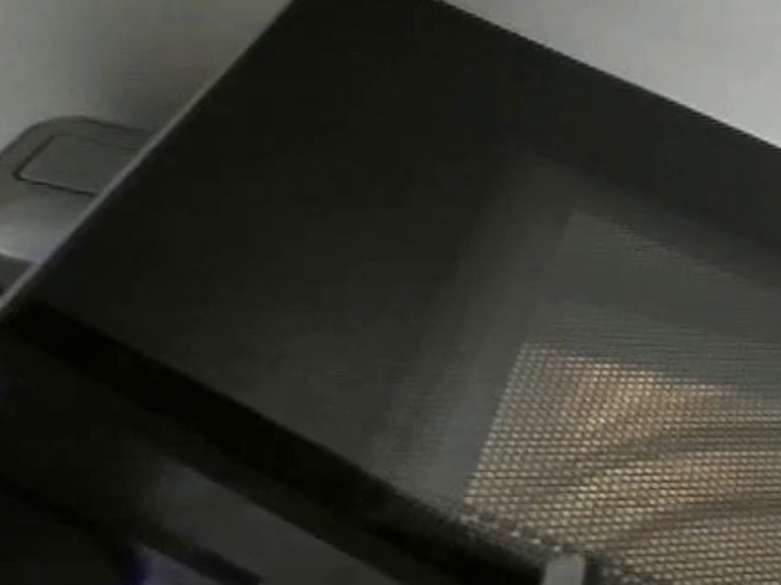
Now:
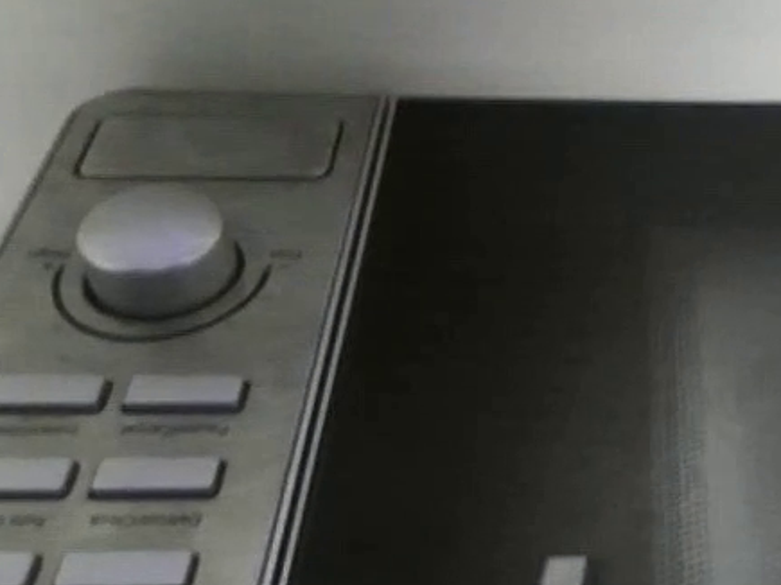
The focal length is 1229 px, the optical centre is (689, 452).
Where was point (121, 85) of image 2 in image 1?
[78, 111]
